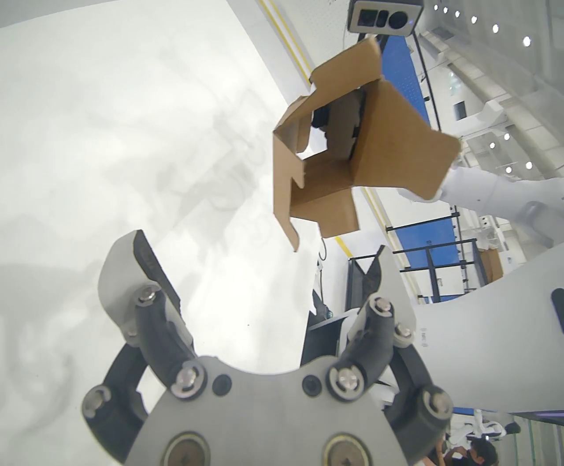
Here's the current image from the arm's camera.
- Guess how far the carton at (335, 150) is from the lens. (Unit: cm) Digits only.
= 19.5
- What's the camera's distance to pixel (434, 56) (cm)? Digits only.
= 408.2
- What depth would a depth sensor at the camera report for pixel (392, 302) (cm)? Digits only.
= 8.7
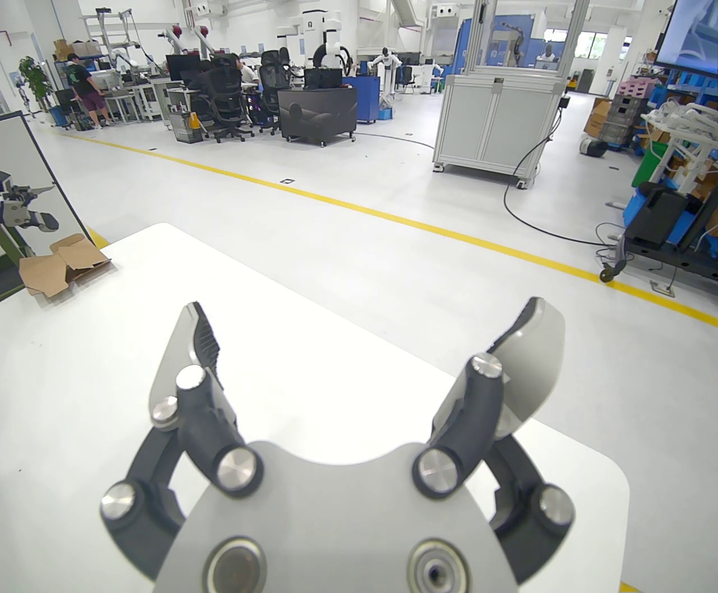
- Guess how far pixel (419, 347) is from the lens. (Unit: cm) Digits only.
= 114.8
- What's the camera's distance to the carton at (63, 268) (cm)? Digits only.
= 45.8
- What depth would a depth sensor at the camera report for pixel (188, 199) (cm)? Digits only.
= 181.5
